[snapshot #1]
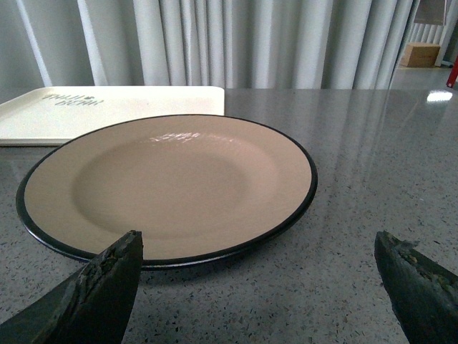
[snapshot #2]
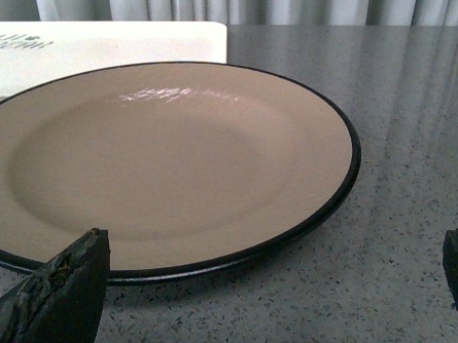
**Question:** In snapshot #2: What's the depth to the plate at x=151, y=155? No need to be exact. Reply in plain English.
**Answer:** From the lens, the plate at x=151, y=155 is about 11 inches away.

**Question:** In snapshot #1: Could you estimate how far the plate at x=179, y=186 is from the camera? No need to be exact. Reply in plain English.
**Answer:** Seen from the camera, the plate at x=179, y=186 lies at a depth of 10 inches.

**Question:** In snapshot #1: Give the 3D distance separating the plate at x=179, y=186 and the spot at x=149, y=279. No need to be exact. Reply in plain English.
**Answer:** A straight line from the plate at x=179, y=186 to the spot at x=149, y=279 would be 4 inches long.

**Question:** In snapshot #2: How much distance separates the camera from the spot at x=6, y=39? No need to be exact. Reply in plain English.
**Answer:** The spot at x=6, y=39 is at a depth of 22 inches.

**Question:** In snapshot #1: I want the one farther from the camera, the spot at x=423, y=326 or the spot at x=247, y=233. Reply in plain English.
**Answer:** Of the spot at x=423, y=326 and the spot at x=247, y=233, the more distant from the viewpoint is the spot at x=247, y=233.

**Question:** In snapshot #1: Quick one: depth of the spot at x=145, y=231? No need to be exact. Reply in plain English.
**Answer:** The camera is separated from the spot at x=145, y=231 by 8 inches.

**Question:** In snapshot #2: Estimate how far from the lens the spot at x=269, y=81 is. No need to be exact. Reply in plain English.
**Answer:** From where the picture was taken, the spot at x=269, y=81 is about 12 inches away.

